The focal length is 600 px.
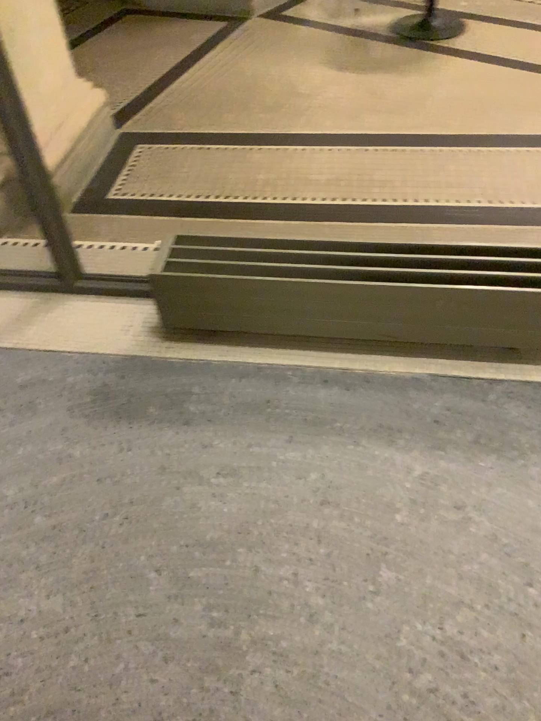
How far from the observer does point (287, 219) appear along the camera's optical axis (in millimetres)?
2293

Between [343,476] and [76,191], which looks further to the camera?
[76,191]

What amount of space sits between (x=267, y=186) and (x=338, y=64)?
1.29 meters

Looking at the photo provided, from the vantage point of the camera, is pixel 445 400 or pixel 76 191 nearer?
pixel 445 400

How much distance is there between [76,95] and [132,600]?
2322 millimetres

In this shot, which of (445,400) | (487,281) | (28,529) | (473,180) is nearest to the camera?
(28,529)

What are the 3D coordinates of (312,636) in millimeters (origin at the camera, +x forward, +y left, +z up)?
(1251, -91, -595)

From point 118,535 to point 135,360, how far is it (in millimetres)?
583

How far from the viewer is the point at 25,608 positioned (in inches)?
52.2

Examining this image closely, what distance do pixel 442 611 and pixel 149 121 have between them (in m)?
2.68

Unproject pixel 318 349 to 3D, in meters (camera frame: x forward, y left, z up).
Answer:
(1.84, -0.15, 0.01)

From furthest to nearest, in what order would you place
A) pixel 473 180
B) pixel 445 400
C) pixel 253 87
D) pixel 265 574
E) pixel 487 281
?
pixel 253 87, pixel 473 180, pixel 445 400, pixel 487 281, pixel 265 574

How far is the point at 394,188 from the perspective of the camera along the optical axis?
2465mm

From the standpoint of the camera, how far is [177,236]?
180 cm

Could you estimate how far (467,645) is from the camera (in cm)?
123

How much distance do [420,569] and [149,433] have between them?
0.78 metres

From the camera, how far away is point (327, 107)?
9.92 feet

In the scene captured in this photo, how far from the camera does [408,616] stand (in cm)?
127

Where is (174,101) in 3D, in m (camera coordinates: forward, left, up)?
(3.19, 0.51, 1.35)

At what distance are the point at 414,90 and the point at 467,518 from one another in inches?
96.8

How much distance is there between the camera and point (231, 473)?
154 cm

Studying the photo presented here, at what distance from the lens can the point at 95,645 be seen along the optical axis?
126 centimetres
